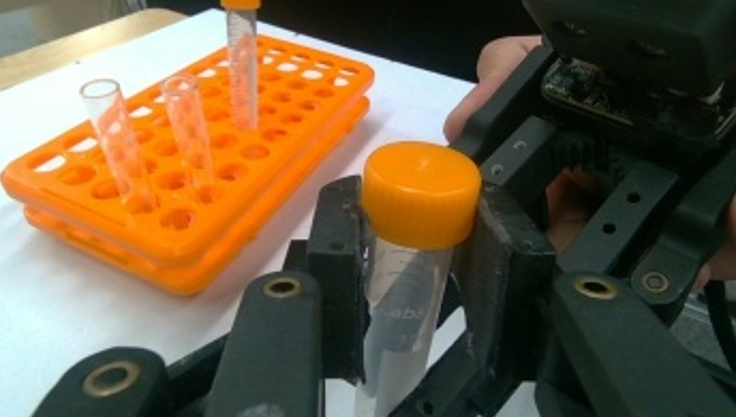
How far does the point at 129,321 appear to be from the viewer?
23.7 cm

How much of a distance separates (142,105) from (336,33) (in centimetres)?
101.6

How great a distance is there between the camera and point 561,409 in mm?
72

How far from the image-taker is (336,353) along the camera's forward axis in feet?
0.27

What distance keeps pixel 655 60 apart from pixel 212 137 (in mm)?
243

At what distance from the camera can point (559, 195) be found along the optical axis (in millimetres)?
162

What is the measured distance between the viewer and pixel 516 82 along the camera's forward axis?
14.1cm

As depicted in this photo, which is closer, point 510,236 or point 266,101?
point 510,236

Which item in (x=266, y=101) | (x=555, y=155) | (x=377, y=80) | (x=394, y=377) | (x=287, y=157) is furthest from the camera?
(x=377, y=80)

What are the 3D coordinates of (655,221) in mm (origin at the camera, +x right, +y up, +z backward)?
(69, -3, -112)

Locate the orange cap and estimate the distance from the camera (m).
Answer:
[422,195], 0.085 m

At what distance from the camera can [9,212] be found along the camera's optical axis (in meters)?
0.28

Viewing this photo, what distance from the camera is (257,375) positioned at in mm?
56

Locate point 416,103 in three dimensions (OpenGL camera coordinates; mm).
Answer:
(45, 100, -442)

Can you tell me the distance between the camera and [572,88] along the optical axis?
12.9cm

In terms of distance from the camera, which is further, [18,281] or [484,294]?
[18,281]

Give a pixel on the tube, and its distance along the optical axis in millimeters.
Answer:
[405, 306], 95 millimeters

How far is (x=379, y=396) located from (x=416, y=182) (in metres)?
0.06

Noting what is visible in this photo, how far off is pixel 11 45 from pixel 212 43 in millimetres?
1953
